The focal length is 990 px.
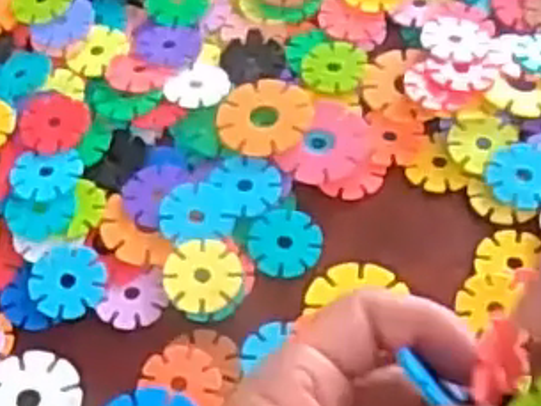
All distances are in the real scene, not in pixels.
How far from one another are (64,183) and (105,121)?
0.039m

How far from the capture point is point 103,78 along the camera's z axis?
46.9cm

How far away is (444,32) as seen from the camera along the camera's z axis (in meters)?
0.470

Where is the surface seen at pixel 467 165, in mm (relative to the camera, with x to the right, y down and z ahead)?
(86, -16, 437)

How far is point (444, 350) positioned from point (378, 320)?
19 mm

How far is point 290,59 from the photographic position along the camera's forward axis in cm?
47.7

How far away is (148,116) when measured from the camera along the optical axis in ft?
1.491

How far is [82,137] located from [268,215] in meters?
0.094

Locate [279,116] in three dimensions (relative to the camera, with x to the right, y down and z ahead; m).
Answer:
(0.004, -0.039, 0.451)

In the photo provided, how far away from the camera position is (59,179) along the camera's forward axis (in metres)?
0.434

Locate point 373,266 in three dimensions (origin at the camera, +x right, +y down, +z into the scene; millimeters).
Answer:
(43, 27, 414)

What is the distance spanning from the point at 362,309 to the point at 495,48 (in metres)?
0.227

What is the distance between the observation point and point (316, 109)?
453mm

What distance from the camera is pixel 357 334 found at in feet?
0.909

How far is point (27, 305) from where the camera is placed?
1.343 ft

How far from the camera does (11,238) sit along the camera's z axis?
424 mm
